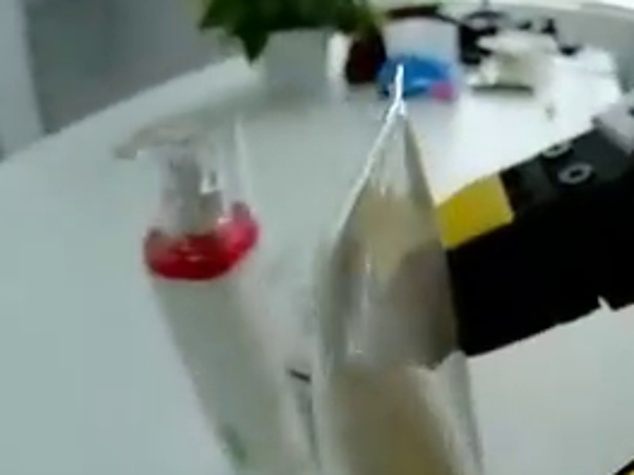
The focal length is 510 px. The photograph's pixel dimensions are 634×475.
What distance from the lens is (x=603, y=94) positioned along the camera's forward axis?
87.5cm

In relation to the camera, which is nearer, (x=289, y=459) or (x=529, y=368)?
(x=289, y=459)

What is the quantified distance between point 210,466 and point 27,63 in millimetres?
3017

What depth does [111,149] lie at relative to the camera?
2.673 feet

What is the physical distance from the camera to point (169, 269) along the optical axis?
0.173 meters

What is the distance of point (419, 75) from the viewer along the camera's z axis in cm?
80.9

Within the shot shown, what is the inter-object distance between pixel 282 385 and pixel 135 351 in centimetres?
17.2

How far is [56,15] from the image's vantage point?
2.716 m

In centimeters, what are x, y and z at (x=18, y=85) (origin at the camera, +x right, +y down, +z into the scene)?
(-171.5, -92.0, 244.3)

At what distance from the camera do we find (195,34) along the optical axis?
2.512 meters

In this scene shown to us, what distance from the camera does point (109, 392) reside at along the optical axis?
0.302 m

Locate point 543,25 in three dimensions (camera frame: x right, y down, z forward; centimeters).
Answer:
(59.4, -62.2, 124.1)

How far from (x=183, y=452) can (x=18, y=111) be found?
2.903 m

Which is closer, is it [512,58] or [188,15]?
[512,58]

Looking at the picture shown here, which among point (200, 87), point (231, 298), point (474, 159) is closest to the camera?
point (231, 298)

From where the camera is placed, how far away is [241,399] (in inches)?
7.82

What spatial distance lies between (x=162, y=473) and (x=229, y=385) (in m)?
0.092

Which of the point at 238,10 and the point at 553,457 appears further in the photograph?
the point at 238,10

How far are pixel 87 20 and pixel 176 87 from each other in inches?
78.74

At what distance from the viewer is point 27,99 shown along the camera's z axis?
255.4 centimetres

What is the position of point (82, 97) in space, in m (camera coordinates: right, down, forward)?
(-1.528, -0.944, 2.966)

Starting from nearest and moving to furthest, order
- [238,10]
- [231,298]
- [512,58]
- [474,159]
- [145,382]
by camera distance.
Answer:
1. [231,298]
2. [145,382]
3. [474,159]
4. [238,10]
5. [512,58]

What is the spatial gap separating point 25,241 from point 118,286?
231mm
